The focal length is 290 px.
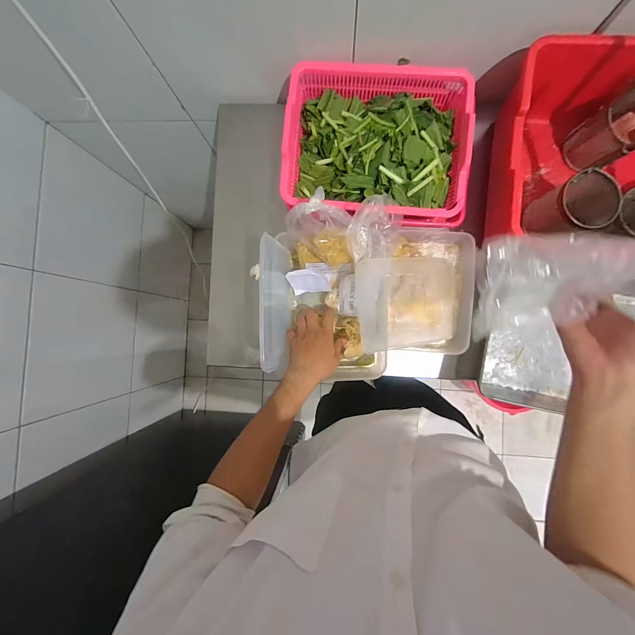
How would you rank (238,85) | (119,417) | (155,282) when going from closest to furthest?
1. (238,85)
2. (119,417)
3. (155,282)

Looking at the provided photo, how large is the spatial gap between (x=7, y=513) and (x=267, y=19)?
1256mm

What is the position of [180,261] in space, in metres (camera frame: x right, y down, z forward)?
(-0.656, -0.268, 1.384)

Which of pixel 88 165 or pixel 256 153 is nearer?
pixel 256 153

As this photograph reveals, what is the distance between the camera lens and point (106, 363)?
3.486 ft

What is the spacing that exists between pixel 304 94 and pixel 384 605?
0.762m

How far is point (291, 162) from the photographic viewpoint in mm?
573

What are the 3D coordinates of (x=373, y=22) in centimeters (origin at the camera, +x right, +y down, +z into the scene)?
(11.2, -58.4, 57.2)

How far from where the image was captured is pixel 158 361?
1.264 meters

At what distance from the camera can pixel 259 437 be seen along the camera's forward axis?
44.5 centimetres

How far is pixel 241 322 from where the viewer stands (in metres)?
0.699

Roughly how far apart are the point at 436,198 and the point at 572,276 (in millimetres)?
277

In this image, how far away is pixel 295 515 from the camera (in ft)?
0.978

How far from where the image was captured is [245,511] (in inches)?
15.26

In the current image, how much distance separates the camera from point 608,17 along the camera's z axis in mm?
450

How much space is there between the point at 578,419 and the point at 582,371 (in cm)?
6.0

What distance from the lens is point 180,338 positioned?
4.743 feet

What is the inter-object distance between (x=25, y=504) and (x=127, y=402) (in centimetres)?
39.2

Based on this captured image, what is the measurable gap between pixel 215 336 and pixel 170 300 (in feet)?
2.640

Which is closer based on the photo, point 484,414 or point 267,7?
point 267,7

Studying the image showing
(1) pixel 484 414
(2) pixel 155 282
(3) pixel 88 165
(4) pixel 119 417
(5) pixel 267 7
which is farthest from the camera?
(1) pixel 484 414

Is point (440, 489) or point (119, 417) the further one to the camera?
point (119, 417)

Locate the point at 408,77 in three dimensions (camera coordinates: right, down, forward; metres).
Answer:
(0.178, -0.471, 0.565)
